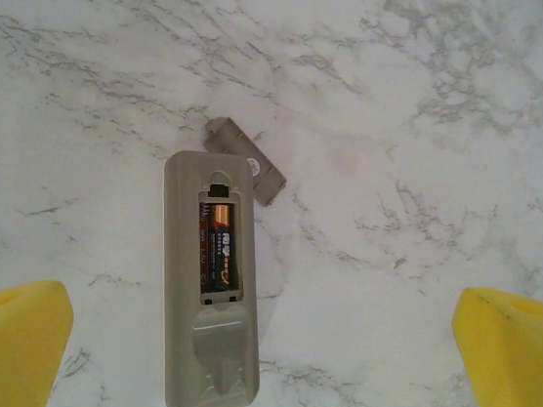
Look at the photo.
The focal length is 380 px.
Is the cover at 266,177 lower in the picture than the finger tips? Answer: No.
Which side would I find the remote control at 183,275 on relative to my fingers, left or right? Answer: Pretty sure it's left.
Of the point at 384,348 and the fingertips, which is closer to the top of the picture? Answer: The fingertips are nearer the top of the picture than the point at 384,348.
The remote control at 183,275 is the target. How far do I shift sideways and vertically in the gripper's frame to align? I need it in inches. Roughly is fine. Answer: Move the gripper 2 in left and 2 in down.
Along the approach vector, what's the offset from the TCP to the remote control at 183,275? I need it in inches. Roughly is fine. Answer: 3 in or so.
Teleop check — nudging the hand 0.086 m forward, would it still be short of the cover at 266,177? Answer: yes
